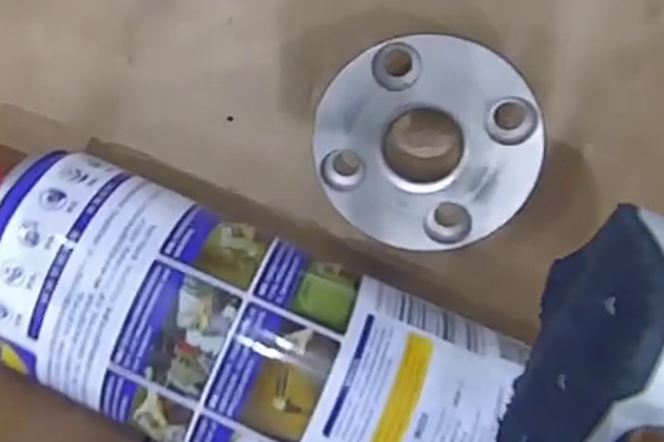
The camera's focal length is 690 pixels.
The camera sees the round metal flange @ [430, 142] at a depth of 17.1 cm.
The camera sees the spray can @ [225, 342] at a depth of 16.1 cm.
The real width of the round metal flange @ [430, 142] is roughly 5.5 cm.
